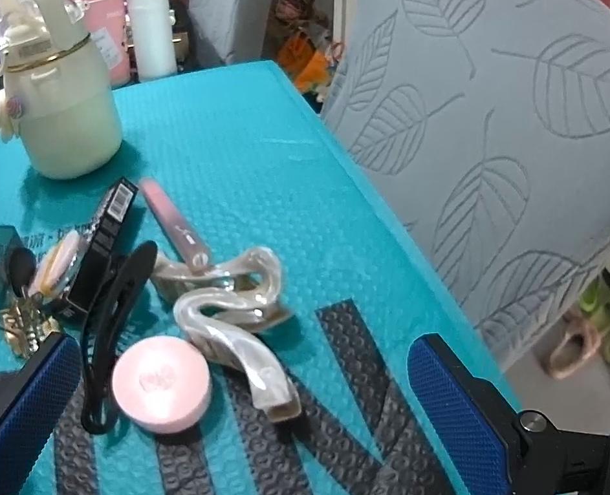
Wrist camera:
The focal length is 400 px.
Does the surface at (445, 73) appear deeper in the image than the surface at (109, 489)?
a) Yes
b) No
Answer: a) Yes
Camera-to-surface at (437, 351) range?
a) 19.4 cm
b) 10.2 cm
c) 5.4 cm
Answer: b) 10.2 cm
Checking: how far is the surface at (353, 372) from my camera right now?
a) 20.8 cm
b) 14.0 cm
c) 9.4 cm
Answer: a) 20.8 cm
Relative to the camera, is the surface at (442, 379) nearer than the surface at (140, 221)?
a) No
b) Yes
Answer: b) Yes
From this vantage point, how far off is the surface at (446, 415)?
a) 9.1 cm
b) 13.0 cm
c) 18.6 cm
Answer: a) 9.1 cm
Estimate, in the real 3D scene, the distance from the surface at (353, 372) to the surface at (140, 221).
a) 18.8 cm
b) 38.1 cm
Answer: a) 18.8 cm
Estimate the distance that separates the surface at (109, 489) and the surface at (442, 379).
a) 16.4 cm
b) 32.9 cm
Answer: a) 16.4 cm
